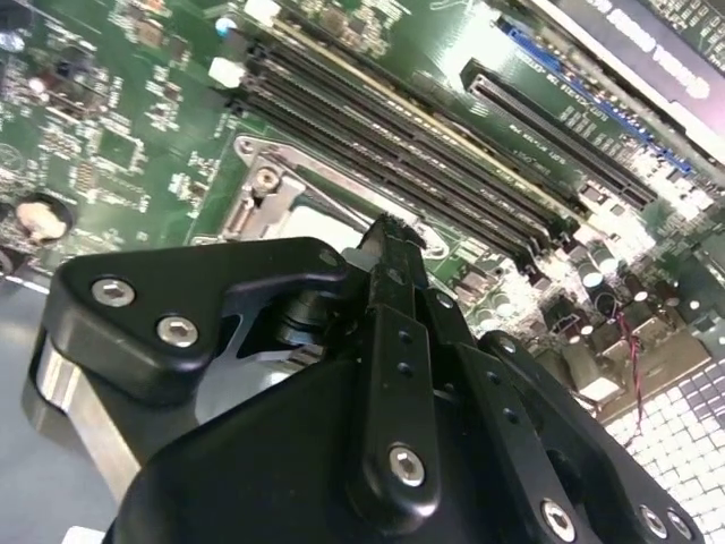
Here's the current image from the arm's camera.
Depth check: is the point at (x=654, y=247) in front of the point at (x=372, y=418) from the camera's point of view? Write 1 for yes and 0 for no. 0
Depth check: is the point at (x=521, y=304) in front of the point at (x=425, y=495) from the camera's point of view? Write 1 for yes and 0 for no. 0
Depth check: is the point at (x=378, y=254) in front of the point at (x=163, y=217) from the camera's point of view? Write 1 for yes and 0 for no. 1
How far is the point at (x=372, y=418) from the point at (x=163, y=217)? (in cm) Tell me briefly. I'd say 16.7 centimetres.
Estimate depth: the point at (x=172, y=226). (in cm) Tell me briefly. Approximately 20.3 centimetres.
